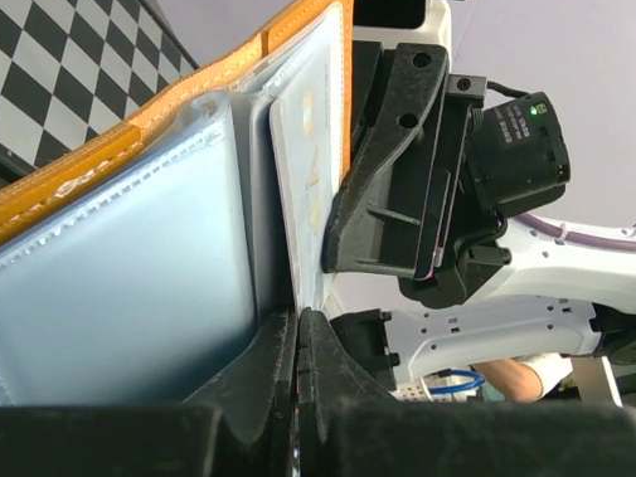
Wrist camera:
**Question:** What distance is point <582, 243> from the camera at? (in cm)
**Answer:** Point <582, 243> sits about 41.9 cm away.

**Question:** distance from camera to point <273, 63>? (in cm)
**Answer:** Close to 11.9 cm.

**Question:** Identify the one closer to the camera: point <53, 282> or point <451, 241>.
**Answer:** Point <53, 282> is nearer.

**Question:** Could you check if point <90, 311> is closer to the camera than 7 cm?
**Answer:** No.

